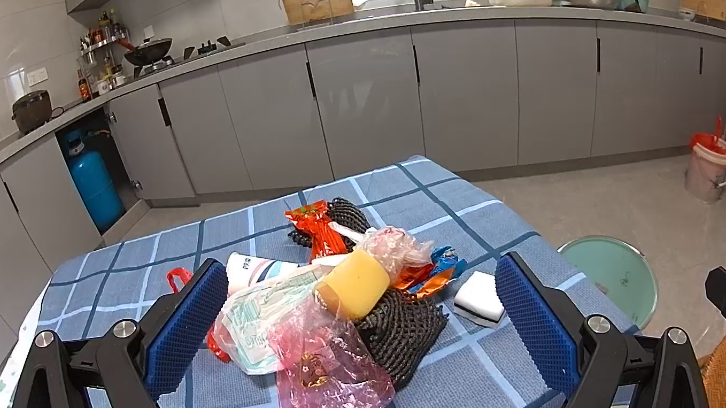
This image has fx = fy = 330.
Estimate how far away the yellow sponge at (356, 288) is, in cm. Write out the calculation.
Real size ≈ 5.3 cm
Edge pixels: (335, 266), (373, 306)
Size in pixels = √((373 - 335)² + (306 - 266)²) = 55 px
Depth = focal length · real size / size in pixels = 330 · 5.3 / 55 = 31.8 cm
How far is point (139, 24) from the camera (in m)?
1.832
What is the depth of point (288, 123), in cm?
143.9
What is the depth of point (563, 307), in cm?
7.2
